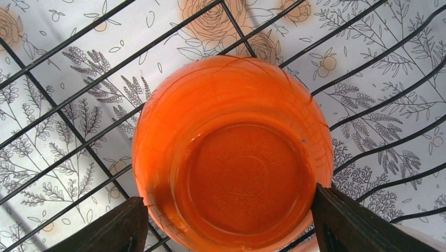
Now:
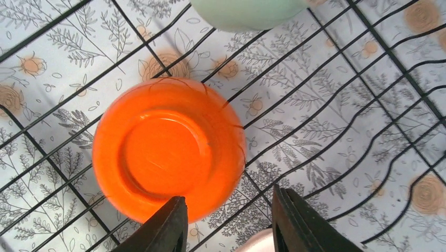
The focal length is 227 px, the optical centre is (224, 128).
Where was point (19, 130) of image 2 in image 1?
[19, 69]
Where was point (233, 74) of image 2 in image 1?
[304, 18]
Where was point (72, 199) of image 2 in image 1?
[88, 163]
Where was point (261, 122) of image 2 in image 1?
[332, 86]
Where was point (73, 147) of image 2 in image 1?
[89, 99]
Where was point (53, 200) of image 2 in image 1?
[66, 164]
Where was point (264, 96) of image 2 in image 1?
[340, 52]
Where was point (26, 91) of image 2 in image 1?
[25, 17]
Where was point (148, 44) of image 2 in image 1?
out of view
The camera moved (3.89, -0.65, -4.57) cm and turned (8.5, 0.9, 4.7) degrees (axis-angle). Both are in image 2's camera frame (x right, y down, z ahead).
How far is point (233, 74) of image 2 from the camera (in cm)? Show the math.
Same point in image 1: (304, 18)
Lens distortion: small
With the camera's turn undone = (304, 18) rotated by (-8.5, -0.9, -4.7) degrees = (288, 52)
Shift in x = 288 − 233 = 55 px
Pixels from centre = 288 − 224 = 64 px
Depth = (focal length × move right − pixels from centre × move ahead) ÷ shift = (227 × 3.89 − 64 × (-4.57)) ÷ 55 = (883.03 − (-292.48)) ÷ 55 = 1175.51 ÷ 55 = 21.4 cm
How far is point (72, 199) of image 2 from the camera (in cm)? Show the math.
Same point in image 1: (88, 163)
Lens distortion: small
With the camera's turn undone = (88, 163) rotated by (-8.5, -0.9, -4.7) degrees = (83, 211)
Shift in y = 211 − 199 = 12 px
Pixels from centre = 211 − 128 = 83 px
Depth = (focal length × move down − pixels from centre × move ahead) ÷ shift = (227 × (-0.65) − 83 × (-4.57)) ÷ 12 = (-147.55 − (-379.31)) ÷ 12 = 231.76 ÷ 12 = 19.3 cm
